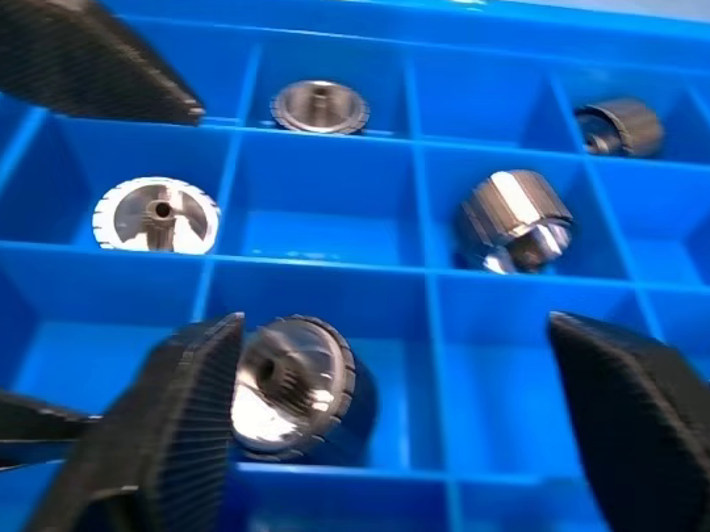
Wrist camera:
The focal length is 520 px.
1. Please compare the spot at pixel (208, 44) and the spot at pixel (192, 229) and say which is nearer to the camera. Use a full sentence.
Of the spot at pixel (208, 44) and the spot at pixel (192, 229), the camera is closer to the spot at pixel (192, 229).
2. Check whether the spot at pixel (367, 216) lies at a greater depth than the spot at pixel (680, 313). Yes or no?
Yes.
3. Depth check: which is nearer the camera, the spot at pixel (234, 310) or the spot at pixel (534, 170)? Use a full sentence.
Between the spot at pixel (234, 310) and the spot at pixel (534, 170), the one closer to the camera is the spot at pixel (234, 310).
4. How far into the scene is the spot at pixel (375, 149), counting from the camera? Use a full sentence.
The spot at pixel (375, 149) lies at roughly 6.2 in from the camera.
